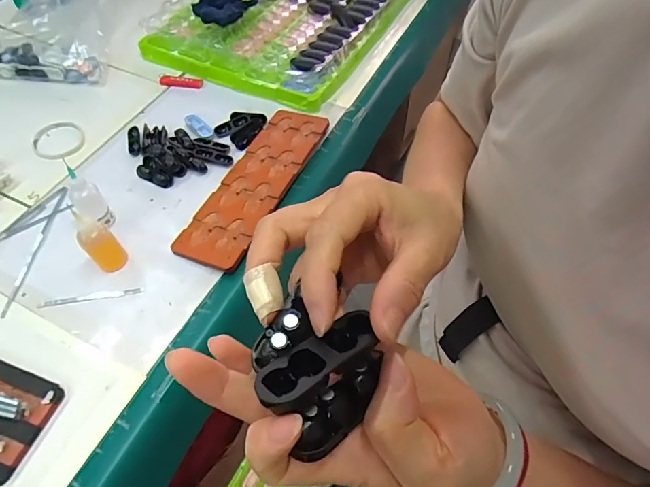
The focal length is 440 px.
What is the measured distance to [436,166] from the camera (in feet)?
1.02

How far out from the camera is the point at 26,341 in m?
0.53

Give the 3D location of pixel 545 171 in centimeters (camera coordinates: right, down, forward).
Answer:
(12.1, -4.0, 24.3)

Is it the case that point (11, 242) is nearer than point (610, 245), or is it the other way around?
point (610, 245)

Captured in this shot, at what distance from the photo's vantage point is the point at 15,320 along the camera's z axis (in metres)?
0.55

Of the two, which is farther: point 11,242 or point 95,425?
point 11,242

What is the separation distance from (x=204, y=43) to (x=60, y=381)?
2.079 feet

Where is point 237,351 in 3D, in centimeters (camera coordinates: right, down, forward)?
(-4.1, 5.1, 20.8)

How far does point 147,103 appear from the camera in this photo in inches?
32.58

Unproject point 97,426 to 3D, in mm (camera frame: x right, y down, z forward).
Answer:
(-247, 199, 480)

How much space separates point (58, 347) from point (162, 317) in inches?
4.74

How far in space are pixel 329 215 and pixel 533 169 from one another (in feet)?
0.42

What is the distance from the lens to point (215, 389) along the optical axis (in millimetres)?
180

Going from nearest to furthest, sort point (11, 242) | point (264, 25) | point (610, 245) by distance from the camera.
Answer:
point (610, 245) → point (11, 242) → point (264, 25)

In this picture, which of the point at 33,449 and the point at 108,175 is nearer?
the point at 33,449

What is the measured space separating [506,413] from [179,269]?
464 millimetres

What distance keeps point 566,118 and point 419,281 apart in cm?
12.0

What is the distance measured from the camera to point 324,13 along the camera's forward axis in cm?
90.2

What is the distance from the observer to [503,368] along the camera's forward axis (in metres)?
0.35

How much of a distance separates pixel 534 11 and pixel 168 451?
21.53 inches

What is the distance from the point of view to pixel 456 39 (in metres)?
1.45

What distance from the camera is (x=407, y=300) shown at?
0.19m

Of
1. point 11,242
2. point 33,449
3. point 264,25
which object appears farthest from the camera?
point 264,25
